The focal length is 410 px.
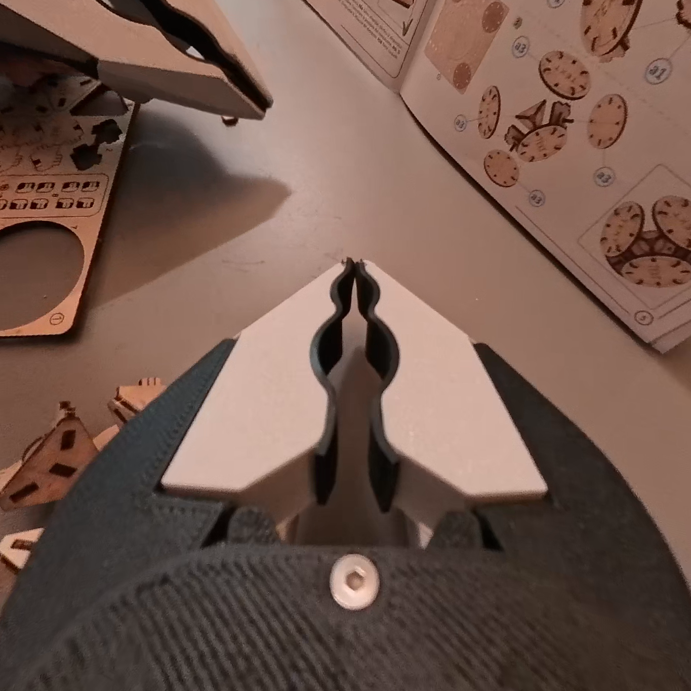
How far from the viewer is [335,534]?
149 mm

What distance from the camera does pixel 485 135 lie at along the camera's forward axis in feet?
0.591

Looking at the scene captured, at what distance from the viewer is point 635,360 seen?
0.169 metres

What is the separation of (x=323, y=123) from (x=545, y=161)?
0.378ft

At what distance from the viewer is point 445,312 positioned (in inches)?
6.93

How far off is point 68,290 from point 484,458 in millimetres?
183

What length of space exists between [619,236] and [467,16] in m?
0.118

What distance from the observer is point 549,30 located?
143mm

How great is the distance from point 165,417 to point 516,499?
6.3cm

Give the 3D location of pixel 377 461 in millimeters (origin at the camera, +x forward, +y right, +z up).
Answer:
(82, 6, -22)

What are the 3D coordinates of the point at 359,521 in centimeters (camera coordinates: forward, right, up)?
(15.1, 0.5, -6.0)

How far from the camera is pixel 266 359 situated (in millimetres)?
91

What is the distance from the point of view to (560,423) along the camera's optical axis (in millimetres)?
76

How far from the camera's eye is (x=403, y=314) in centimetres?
10.3

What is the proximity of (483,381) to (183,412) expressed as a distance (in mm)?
59

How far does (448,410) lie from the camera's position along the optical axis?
0.079m

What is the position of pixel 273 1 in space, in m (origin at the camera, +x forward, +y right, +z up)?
(0.242, -0.047, 0.224)
